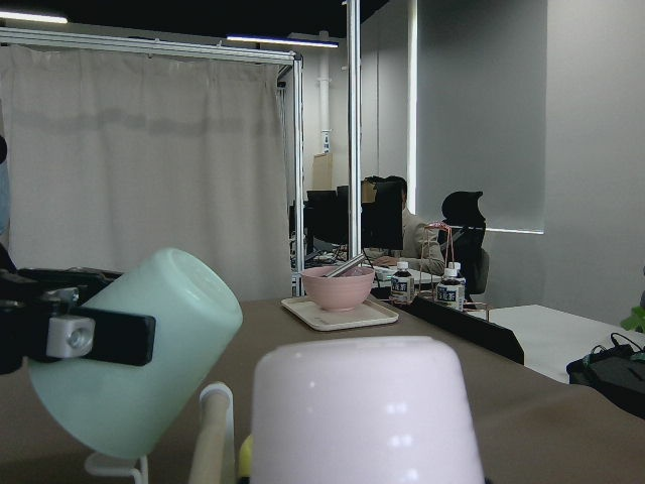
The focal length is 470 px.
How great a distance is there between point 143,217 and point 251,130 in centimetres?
54.9

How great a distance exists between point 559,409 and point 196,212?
1515 millimetres

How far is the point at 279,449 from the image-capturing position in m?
0.104

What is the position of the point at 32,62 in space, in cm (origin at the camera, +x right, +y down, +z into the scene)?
(-102.6, -63.0, 163.7)

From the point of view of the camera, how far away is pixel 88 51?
5.566 feet

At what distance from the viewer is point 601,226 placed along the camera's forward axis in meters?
2.694

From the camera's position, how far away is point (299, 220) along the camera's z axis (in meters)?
2.031

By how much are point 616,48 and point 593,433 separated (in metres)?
2.698

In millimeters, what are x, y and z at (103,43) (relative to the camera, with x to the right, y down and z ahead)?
(-802, -716, 1693)

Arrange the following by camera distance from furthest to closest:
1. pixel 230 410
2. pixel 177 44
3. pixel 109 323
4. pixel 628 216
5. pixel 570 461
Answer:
pixel 628 216, pixel 177 44, pixel 570 461, pixel 230 410, pixel 109 323

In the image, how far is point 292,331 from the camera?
1032 mm

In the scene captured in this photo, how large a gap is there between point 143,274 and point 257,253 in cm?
172.4

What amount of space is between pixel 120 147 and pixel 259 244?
0.644m

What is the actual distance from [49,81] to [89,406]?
1.807 metres

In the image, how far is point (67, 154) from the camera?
5.545 ft

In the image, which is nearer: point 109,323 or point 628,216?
point 109,323

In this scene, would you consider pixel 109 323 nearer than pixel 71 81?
Yes

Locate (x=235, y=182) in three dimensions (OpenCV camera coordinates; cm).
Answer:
(-36.0, -23.8, 189.6)

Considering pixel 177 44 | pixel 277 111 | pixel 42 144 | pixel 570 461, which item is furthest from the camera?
pixel 277 111

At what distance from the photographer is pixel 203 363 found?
0.240 metres

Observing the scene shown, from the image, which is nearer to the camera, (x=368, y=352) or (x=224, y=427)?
(x=368, y=352)

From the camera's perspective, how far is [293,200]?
205.2cm

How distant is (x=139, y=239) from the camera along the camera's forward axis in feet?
5.858
